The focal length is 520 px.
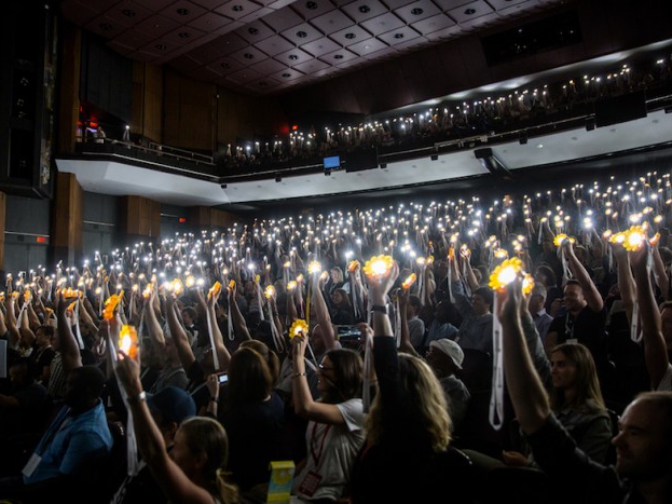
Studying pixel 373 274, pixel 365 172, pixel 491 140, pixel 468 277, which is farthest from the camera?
pixel 365 172

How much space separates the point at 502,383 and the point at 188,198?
2080 centimetres

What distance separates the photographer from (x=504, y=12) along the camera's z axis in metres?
16.5

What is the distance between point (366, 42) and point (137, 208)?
1070cm

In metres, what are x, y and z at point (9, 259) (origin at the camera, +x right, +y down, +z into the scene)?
(-9.94, 0.23, 15.62)

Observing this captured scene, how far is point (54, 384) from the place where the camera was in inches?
185

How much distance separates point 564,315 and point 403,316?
1799 mm

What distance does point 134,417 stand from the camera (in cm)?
191

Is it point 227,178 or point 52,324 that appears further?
point 227,178

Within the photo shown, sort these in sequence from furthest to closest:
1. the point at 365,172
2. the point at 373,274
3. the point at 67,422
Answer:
the point at 365,172 > the point at 67,422 > the point at 373,274

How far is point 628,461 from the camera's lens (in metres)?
1.50

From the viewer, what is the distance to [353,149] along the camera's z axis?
17977mm

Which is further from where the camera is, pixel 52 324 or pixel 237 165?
pixel 237 165

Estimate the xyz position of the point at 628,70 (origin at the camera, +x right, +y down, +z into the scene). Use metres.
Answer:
(8.17, -5.07, 14.56)

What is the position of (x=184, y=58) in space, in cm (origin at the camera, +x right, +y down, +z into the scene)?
(-594, -759, 2026)

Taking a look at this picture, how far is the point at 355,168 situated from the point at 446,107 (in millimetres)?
5238

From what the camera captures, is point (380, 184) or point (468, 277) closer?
point (468, 277)

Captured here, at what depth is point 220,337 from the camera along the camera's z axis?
397cm

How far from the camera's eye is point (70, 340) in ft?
11.9

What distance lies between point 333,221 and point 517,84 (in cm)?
822

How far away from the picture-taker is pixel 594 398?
2.28 meters

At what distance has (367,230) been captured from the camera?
15.2m

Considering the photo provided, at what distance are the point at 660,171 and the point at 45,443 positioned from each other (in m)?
16.7
